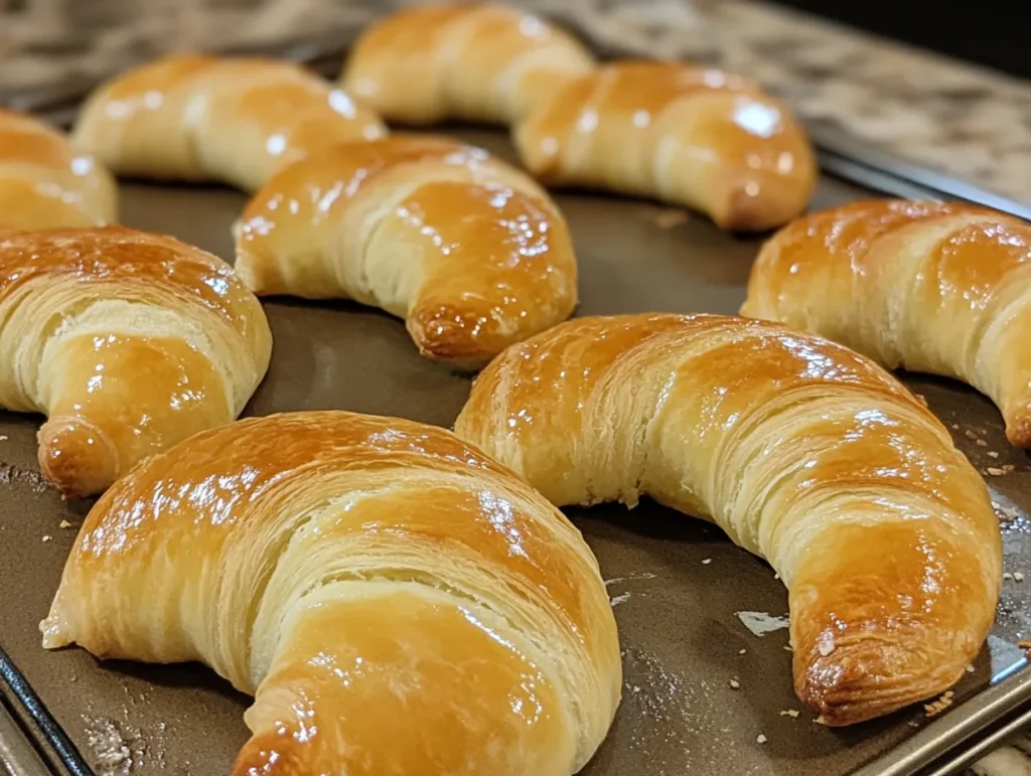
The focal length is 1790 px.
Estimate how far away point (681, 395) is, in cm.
43.2
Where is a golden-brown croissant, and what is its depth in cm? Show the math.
Location: (354, 597)
Opposite edges: (83, 526), (618, 671)
Span in pixels = √((618 − 83)² + (671 − 526)²) = 554 px
Physical span ≈ 11.5 cm
Depth = focal length × physical span / span in pixels = 1790 × 11.5 / 554 = 37.2 cm
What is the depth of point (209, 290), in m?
0.48
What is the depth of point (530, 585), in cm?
36.5
